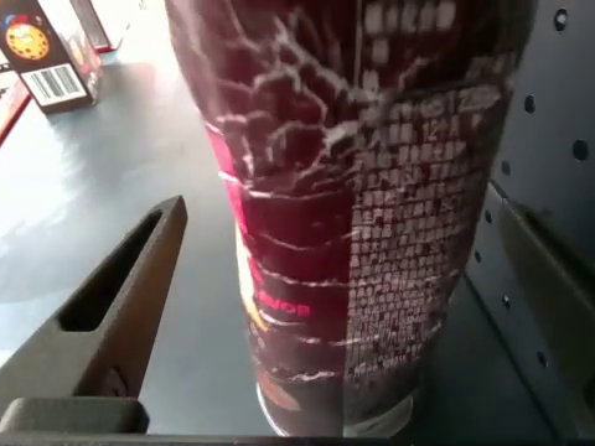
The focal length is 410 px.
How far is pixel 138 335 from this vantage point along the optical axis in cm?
9.1

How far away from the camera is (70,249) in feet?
0.79

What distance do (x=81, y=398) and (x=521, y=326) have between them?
151 mm

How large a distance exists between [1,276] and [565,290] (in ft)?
0.88

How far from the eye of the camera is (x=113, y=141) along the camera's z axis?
31.1 centimetres

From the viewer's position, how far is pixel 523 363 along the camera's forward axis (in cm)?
15.6

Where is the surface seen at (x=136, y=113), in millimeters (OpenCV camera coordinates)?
(-130, -89, 335)

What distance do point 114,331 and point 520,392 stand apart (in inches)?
6.00

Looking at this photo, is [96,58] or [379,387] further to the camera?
[96,58]

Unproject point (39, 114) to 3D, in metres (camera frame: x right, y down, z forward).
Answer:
(-0.218, -0.092, 0.351)

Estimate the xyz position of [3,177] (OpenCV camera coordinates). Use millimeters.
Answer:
(-209, -32, 296)

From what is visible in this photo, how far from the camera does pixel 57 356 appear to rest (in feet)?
0.24

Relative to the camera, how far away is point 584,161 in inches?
4.34

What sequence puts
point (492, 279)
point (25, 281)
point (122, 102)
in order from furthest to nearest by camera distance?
1. point (122, 102)
2. point (25, 281)
3. point (492, 279)

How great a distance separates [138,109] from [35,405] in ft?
1.03

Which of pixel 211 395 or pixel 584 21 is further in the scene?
pixel 211 395

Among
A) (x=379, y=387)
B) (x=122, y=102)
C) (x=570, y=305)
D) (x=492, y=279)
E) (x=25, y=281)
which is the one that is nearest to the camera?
(x=570, y=305)

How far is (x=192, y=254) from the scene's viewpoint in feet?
0.76

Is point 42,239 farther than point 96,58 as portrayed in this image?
No

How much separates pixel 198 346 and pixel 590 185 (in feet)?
0.55

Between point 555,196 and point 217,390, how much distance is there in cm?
15.3

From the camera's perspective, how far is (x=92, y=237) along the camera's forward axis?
9.65 inches

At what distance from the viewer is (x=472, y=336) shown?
0.575 feet
